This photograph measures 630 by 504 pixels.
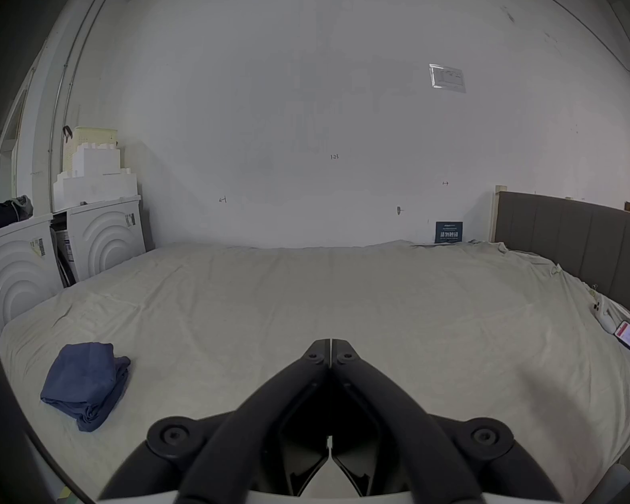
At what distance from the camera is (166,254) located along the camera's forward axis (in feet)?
3.45

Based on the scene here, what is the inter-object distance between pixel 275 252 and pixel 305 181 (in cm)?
40.4

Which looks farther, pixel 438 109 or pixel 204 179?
pixel 204 179

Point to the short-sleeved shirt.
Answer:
[84,384]

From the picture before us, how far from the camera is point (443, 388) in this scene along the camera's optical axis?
289 mm

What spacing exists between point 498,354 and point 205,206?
1.45 metres

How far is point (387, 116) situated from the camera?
1.00 metres

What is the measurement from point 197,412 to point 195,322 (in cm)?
26.8

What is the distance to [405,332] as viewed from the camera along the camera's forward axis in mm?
443

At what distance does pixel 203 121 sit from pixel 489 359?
160.0 centimetres

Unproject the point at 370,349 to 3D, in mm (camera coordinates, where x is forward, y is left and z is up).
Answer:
(406, -106, -190)

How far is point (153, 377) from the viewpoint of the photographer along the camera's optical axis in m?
0.31

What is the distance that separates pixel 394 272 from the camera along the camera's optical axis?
75.1cm

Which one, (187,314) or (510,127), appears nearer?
(187,314)

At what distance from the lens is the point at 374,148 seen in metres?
1.06

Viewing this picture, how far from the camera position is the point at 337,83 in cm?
97.4

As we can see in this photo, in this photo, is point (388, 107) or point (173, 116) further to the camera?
point (173, 116)

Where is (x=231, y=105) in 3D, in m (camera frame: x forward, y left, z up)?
(1.058, 0.484, 0.817)
